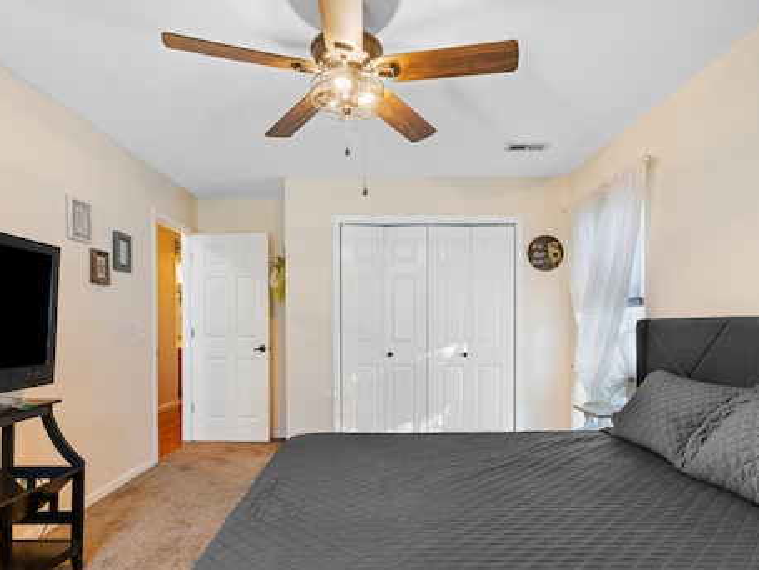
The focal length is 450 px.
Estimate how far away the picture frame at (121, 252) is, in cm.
324.6
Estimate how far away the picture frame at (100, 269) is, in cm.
295.5
